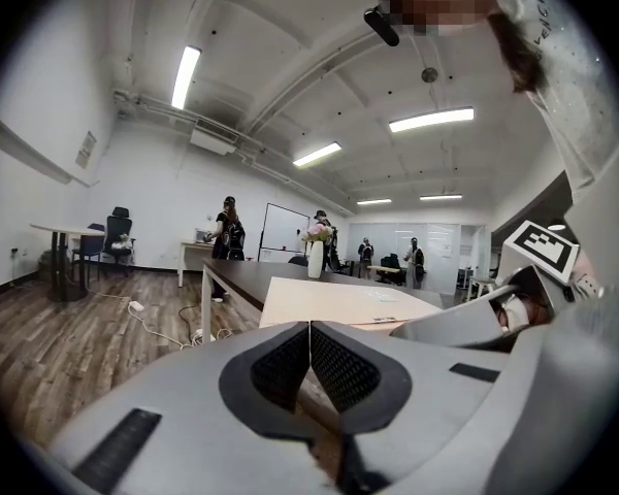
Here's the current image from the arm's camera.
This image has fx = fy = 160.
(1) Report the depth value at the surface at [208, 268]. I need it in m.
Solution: 0.794 m
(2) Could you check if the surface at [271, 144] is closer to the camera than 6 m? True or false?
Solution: True
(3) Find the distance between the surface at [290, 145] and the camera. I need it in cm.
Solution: 377.6 cm
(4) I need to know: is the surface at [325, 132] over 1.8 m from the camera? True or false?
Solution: True
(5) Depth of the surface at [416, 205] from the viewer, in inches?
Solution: 197.7 in
